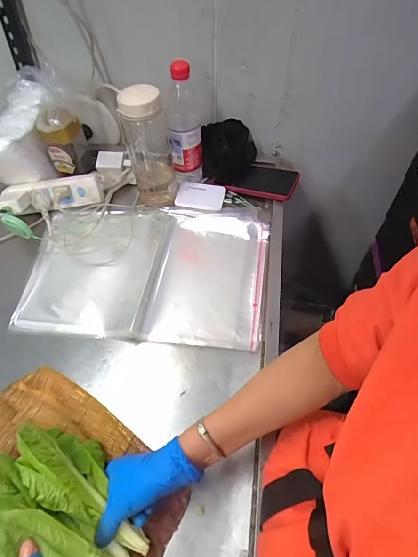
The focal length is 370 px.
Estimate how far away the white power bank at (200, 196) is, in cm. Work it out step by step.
Opposite edges: (176, 194), (223, 200)
Actual span: about 9.3 cm
Apparent span = sqrt((223 - 176)^2 + (200 - 194)^2) = 47 px
Distance from the camera = focal length * actual span / apparent span = 370 * 9.3 / 47 = 73.2 cm
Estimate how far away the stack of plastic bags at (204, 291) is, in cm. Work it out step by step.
Opposite edges: (206, 213), (206, 347)
Actual span: about 22.5 cm
Apparent span = 347 - 213 = 134 px
Distance from the camera = focal length * actual span / apparent span = 370 * 22.5 / 134 = 62.1 cm
